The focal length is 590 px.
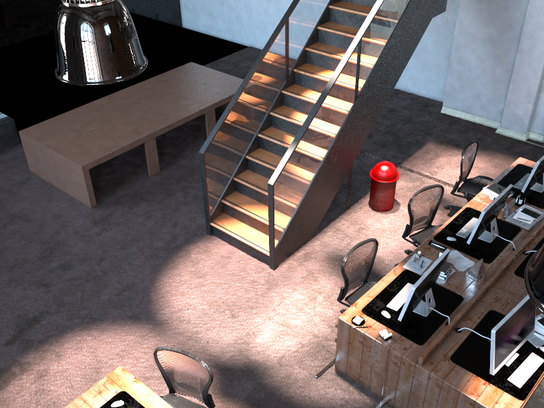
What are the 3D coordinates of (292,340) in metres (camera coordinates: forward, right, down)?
(6.47, 0.22, 1.50)

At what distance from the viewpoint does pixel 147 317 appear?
679 cm

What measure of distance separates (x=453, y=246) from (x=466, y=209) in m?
0.78

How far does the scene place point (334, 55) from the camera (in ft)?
26.1

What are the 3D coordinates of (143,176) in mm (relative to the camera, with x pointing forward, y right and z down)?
(9329, -2022, -431)

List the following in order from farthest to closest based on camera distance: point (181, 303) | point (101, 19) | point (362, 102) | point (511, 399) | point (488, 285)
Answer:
point (362, 102), point (181, 303), point (488, 285), point (511, 399), point (101, 19)

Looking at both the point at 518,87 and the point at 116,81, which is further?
the point at 518,87

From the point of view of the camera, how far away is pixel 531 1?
9057 mm

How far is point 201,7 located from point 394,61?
802 centimetres

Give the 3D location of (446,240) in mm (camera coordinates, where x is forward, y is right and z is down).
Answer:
(6702, 1977, 416)

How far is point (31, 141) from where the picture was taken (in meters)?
8.94

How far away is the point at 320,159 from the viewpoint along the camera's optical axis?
7.39 meters

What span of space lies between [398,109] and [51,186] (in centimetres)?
632

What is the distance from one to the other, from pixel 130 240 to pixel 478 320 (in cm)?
458

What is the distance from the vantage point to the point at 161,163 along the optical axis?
9.64 metres

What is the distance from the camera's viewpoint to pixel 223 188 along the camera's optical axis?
795 centimetres

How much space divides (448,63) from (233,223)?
18.4ft

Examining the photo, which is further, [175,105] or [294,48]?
[175,105]

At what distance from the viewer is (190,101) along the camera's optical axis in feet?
32.3

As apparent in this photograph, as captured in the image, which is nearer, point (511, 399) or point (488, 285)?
point (511, 399)

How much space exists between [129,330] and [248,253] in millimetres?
1849

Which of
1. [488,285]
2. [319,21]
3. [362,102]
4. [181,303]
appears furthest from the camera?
[319,21]

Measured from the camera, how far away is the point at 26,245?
26.0 ft
